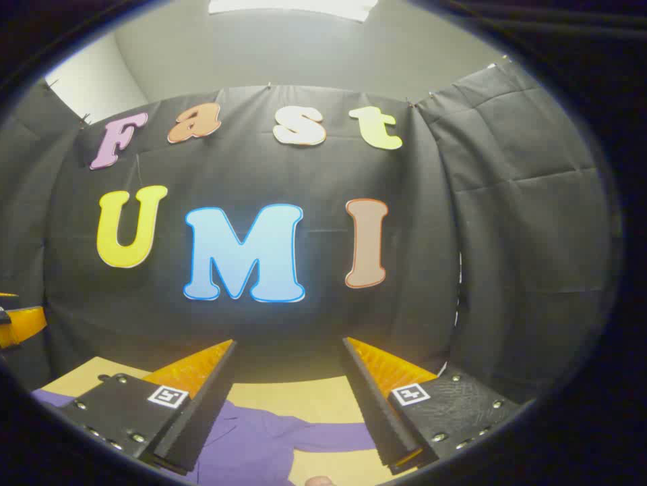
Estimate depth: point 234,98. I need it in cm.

69.1 cm.

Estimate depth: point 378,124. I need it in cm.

81.4 cm.

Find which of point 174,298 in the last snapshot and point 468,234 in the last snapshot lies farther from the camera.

Point 468,234 in the last snapshot.

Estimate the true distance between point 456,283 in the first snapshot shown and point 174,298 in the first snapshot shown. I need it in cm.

98.9 cm.

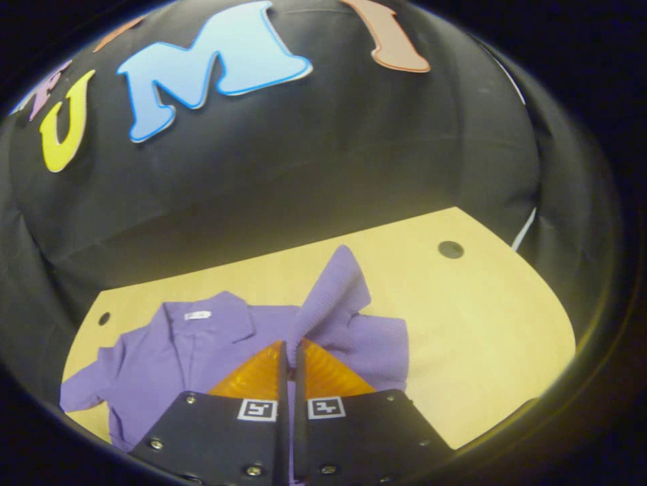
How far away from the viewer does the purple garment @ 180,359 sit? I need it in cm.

24.2 cm.

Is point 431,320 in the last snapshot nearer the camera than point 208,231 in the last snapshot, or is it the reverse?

Point 431,320 in the last snapshot.

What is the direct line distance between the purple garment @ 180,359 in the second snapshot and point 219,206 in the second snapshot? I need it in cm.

33.5 cm.

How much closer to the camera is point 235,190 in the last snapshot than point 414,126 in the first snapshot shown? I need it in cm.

46.5 cm.

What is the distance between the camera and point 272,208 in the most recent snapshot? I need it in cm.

42.3 cm.

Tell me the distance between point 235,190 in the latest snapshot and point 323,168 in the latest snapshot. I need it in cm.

17.6 cm.

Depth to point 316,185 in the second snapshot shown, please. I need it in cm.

41.0 cm.

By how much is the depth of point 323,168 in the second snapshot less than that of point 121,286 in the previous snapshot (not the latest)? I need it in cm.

7.0 cm.

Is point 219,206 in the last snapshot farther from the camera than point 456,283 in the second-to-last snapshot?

No.

